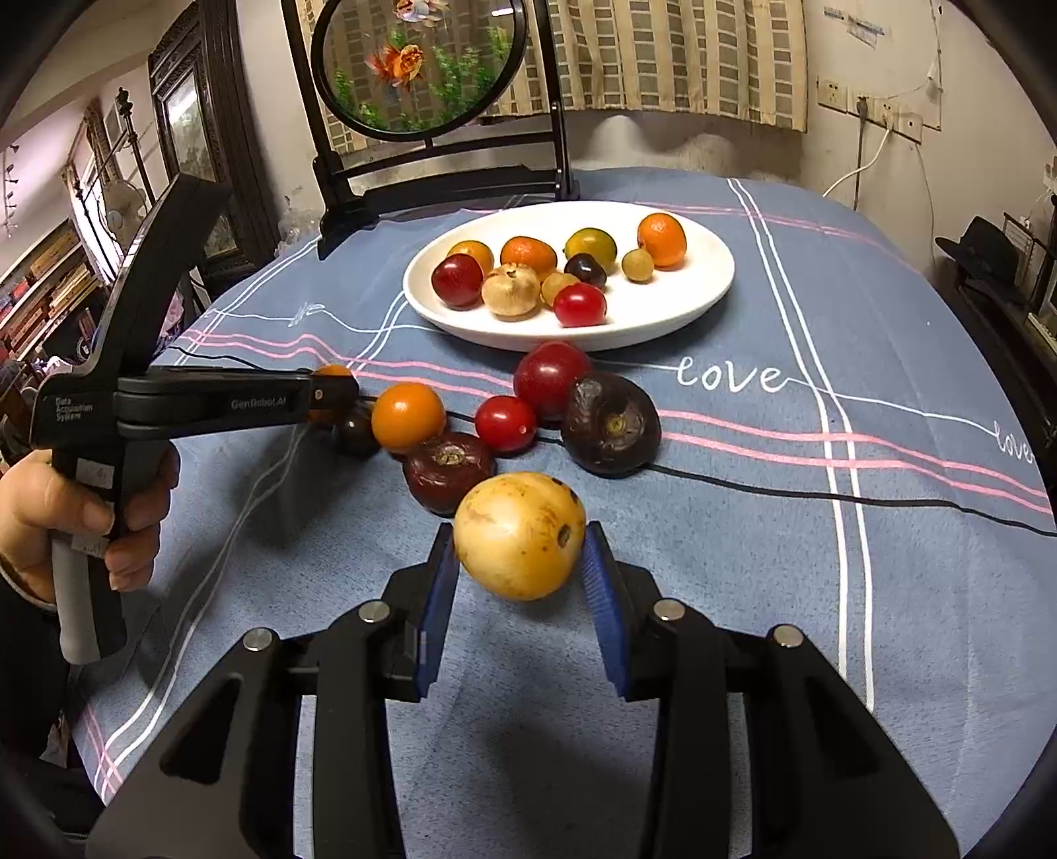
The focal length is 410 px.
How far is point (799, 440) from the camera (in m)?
0.17
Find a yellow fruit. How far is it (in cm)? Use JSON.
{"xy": [519, 526], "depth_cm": 10.1}
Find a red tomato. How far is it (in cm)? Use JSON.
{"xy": [504, 421], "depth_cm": 19.2}
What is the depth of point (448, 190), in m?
0.47
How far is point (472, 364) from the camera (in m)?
0.26
